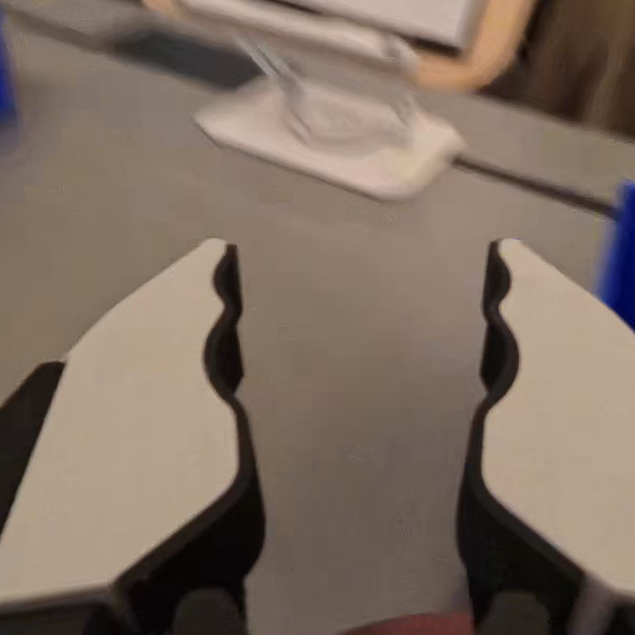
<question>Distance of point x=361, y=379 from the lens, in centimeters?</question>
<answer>35.4 cm</answer>
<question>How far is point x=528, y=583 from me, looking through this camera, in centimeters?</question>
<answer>6.9 cm</answer>
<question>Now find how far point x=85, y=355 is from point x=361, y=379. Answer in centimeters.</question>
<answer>26.8 cm</answer>
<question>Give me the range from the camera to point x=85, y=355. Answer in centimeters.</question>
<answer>9.5 cm</answer>
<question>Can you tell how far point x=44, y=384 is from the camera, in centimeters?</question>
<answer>9.0 cm</answer>
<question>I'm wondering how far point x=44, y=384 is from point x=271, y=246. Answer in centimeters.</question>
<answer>36.5 cm</answer>
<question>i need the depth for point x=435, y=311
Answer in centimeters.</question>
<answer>40.1 cm</answer>
